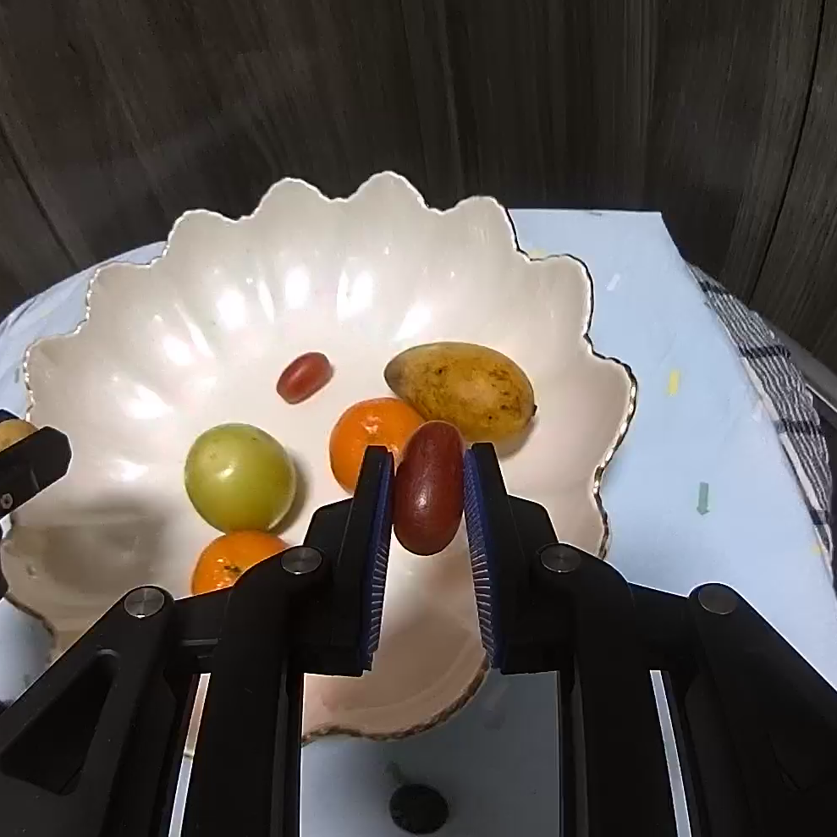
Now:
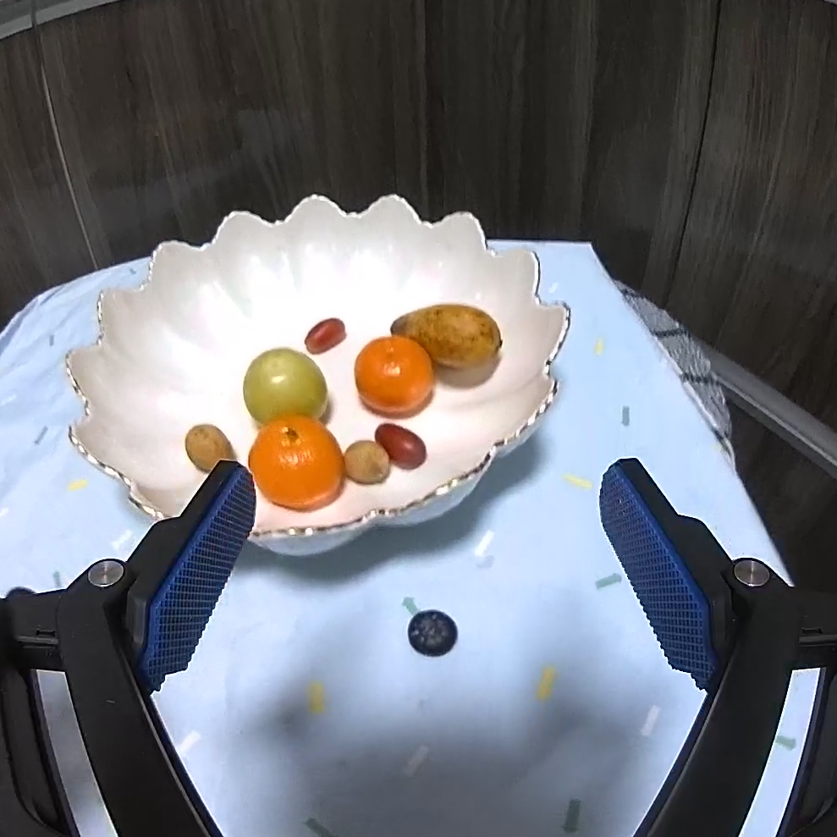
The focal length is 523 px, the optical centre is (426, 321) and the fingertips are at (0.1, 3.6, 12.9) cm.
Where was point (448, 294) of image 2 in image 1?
[465, 317]
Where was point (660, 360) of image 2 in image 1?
[752, 403]
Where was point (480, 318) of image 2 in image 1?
[502, 381]
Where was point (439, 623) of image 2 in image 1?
[427, 804]
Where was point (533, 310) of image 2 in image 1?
[582, 360]
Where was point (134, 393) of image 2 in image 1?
[74, 473]
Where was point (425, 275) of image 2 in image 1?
[435, 286]
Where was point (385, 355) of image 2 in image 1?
[365, 438]
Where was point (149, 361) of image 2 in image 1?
[93, 423]
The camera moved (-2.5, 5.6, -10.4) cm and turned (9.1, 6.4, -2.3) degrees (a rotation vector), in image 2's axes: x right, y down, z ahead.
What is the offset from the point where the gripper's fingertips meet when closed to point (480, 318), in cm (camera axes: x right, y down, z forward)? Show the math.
Match in image 1: (502, 381)
Lens distortion: small
Without the rotation = (502, 381) rotated by (-9.1, -6.4, 2.3) degrees = (440, 468)
Parallax in y = 468 - 318 = 150 px
Pixels from centre = 468 - 321 = 147 px
Depth = (focal length · move down - pixels from centre · move ahead) / parallax = (523 · 5.6 - 147 · (-10.4)) / 150 = (2928.8 - (-1528.8)) / 150 = 4457.6 / 150 = 29.7 cm
Right of the camera = (x - centre x) · depth / focal length = (480 - 426) · 29.7 / 523 = 3.1 cm
Down from the camera = (y - centre y) · depth / focal length = (318 - 321) · 29.7 / 523 = -0.2 cm
From the fingertips = (right, down, depth) - fingertips = (3.1, -0.2, 29.7) - (0.1, 3.6, 12.9) = (3.0, -3.8, 16.8) cm
Between the fingers? no
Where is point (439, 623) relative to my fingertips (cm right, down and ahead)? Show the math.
Match in image 1: (427, 804)
Lens distortion: too large to triangulate
Estimated depth ≈ 19.8 cm
Right of the camera ≈ 0.6 cm
Down from the camera ≈ 13.0 cm
From the fingertips = (right, down, depth) - fingertips = (0.6, 13.0, 19.8) - (0.1, 3.6, 12.9) = (0.5, 9.4, 6.9) cm
Between the fingers? no
